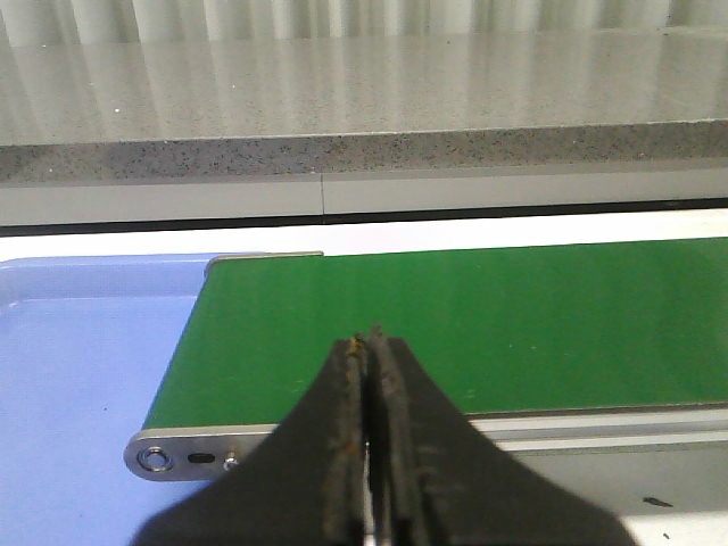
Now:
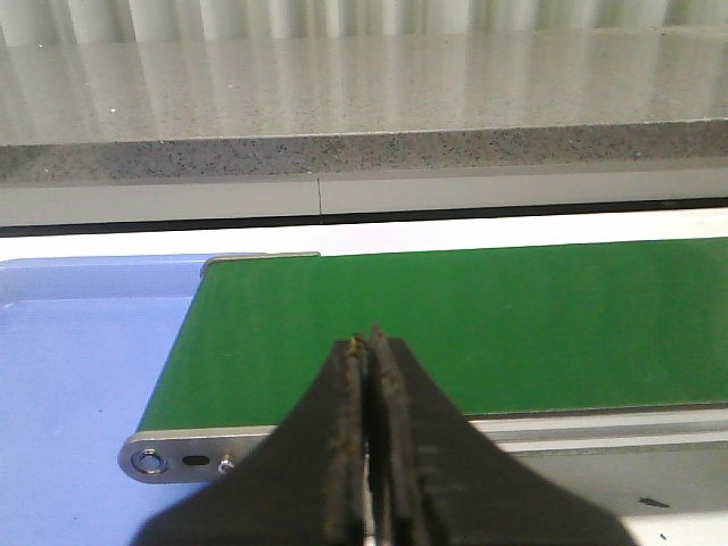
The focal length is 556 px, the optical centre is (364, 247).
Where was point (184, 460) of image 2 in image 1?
[190, 457]
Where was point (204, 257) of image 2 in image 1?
[207, 257]
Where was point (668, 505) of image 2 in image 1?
[671, 505]
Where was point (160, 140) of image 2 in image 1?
[164, 140]
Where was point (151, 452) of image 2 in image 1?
[157, 449]
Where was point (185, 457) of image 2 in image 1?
[191, 455]
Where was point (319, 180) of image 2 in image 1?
[322, 180]
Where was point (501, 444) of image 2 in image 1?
[501, 443]
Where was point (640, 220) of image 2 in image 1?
[643, 220]
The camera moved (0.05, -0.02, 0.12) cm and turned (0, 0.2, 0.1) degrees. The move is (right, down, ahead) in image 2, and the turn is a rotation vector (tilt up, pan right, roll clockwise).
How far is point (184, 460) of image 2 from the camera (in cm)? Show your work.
Match in image 1: (190, 457)
Lens distortion: small
Without the rotation = (190, 457) rotated by (0, -0.2, -0.1) degrees = (188, 458)
Disparity in x = 188 - 184 = 4 px, too small to triangulate
Depth ≈ 24.7 cm
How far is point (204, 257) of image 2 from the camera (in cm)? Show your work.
Match in image 1: (207, 257)
Lens distortion: small
Without the rotation = (207, 257) rotated by (0, -0.2, -0.1) degrees = (205, 257)
Disparity in x = 205 - 204 = 1 px, too small to triangulate
Depth ≈ 45.6 cm
